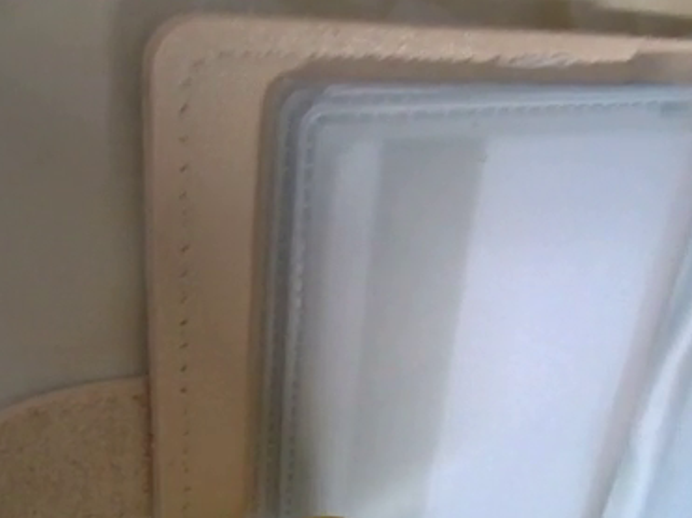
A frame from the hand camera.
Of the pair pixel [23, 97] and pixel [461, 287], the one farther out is pixel [461, 287].
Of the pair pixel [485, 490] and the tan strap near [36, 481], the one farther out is pixel [485, 490].
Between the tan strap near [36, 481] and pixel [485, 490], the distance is 64 millimetres.
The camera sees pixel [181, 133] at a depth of 75 millimetres.
